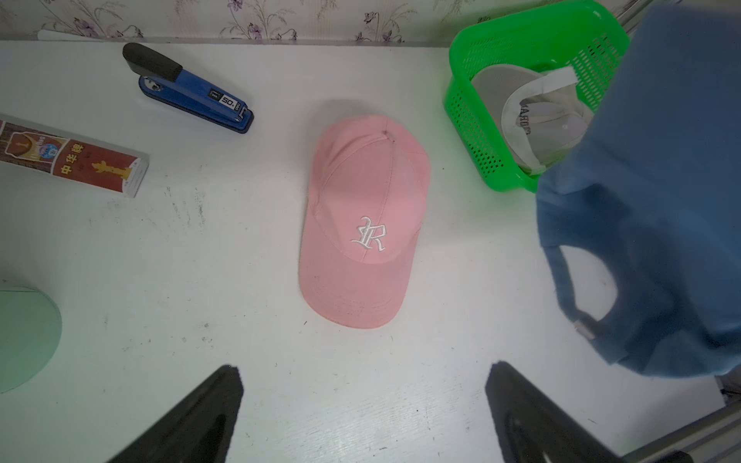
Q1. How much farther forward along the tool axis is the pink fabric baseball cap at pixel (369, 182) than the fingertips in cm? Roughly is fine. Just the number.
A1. 22

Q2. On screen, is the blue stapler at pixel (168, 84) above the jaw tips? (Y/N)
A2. Y

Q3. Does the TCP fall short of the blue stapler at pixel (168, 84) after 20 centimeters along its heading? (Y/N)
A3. Y

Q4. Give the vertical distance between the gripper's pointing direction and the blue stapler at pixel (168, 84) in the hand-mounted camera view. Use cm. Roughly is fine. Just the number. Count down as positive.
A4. -9

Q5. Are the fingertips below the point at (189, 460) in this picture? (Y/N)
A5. N

